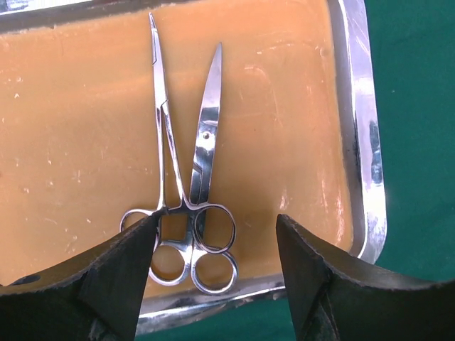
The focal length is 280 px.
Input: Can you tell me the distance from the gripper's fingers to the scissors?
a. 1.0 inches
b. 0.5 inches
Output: a
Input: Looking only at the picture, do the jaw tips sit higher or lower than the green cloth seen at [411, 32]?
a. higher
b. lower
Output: b
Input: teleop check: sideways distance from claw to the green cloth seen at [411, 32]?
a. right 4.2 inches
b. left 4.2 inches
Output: a
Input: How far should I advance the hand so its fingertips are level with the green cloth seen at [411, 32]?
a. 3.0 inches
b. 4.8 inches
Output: a
